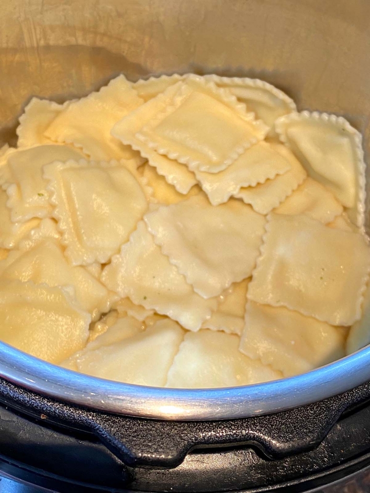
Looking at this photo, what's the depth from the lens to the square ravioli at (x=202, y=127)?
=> Depth: 333 millimeters.
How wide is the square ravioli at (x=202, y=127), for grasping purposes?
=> I'd say 46 millimeters.
